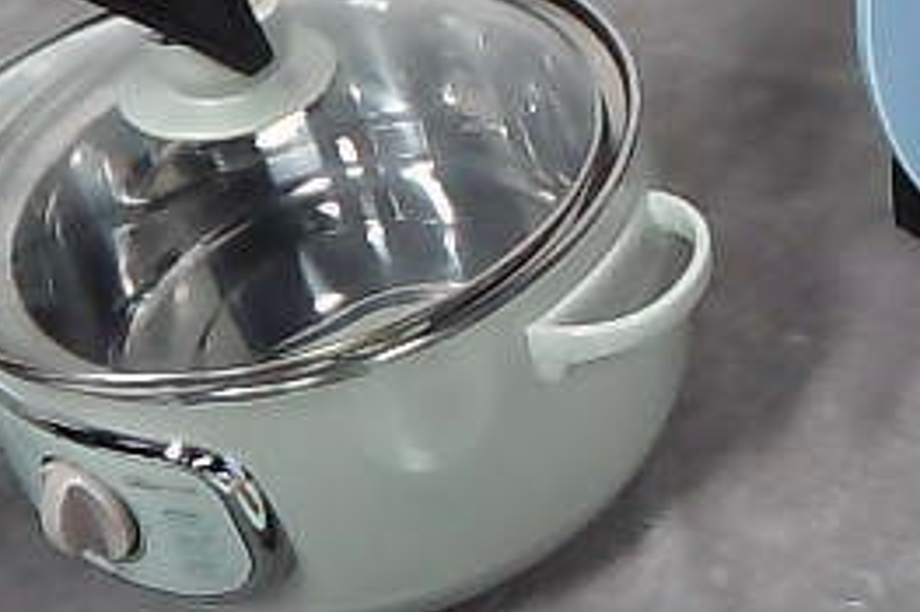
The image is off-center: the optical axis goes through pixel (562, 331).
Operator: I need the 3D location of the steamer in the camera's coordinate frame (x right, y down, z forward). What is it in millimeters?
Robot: (-69, 39, 473)
